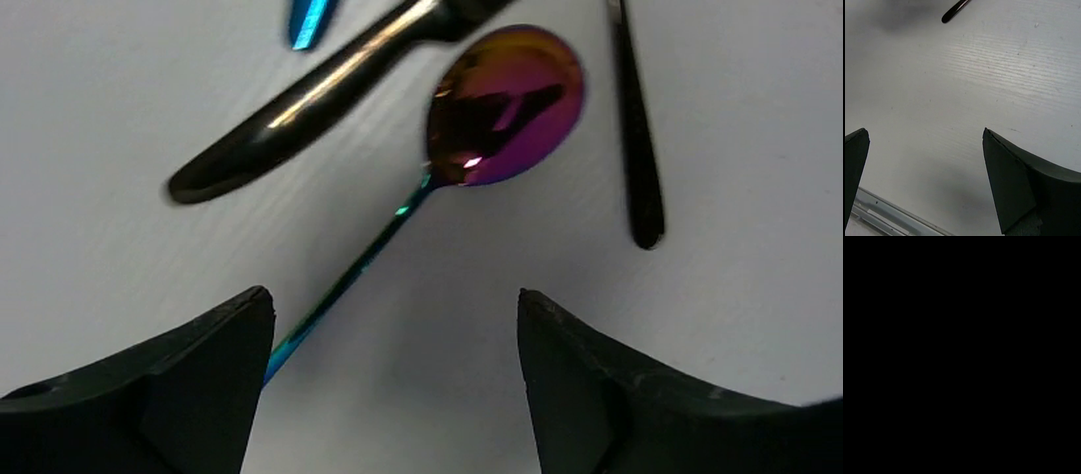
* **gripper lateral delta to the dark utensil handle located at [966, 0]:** 1.9 inches to the right
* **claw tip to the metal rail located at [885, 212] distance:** 8.9 inches
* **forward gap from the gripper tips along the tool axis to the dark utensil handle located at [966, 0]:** 8.2 inches
